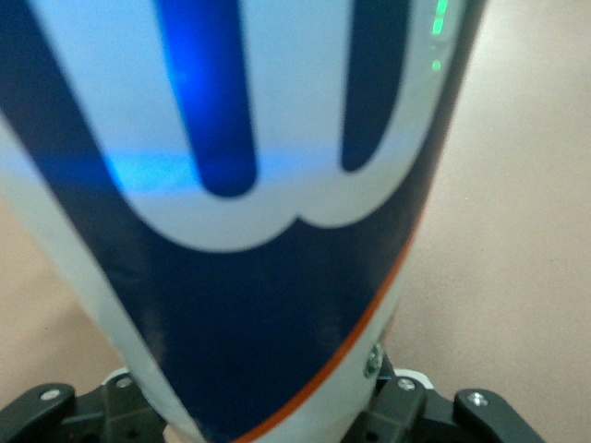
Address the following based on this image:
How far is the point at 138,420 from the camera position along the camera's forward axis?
0.088m

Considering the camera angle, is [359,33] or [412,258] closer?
[359,33]

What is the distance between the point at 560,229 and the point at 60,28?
1.029 feet

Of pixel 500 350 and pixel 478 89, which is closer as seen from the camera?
pixel 500 350

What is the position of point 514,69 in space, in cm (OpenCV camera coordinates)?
(30.5, -22.0, 50.0)

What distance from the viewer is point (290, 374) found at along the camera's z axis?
0.072 m

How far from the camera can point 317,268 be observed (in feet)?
0.200

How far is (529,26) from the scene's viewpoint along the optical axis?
0.656 m

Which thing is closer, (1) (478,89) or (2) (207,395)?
(2) (207,395)

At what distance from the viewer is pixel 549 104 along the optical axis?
41.3cm

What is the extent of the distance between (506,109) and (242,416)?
45.3 centimetres

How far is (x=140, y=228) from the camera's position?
0.169 ft

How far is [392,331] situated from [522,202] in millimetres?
169

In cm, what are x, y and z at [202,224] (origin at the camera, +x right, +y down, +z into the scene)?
(-1.4, 0.0, 5.3)

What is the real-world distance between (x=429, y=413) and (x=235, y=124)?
98 mm

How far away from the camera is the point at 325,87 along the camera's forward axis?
0.048m

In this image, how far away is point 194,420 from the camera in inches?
3.31

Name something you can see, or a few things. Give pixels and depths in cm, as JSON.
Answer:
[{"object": "Wilson can", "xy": [259, 184], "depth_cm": 5.2}]
